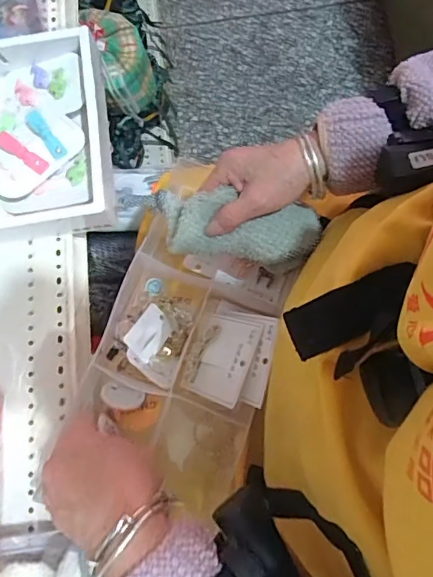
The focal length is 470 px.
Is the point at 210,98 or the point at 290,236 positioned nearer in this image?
the point at 290,236

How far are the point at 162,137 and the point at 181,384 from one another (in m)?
0.70

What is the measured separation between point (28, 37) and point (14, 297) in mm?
282

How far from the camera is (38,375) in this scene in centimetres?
48.9

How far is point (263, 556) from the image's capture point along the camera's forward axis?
13.48 inches

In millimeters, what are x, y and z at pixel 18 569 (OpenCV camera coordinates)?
(-150, 208, 399)

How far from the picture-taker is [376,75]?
1161mm

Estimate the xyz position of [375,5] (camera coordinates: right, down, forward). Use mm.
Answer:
(443, -794, 1190)

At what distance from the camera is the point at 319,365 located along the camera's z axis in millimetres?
289

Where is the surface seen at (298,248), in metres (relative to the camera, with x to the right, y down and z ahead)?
(0.075, -0.041, 0.422)

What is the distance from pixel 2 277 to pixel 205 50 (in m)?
0.97

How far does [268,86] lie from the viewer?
3.875 feet

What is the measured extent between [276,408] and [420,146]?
0.23 metres

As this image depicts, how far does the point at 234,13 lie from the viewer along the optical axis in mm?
1214

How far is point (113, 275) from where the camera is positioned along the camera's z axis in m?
0.83

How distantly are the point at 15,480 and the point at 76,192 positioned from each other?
0.932ft

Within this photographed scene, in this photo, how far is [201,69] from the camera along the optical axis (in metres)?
1.20

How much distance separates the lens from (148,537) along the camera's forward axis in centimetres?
32.5

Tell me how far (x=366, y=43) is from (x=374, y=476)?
122.3 centimetres
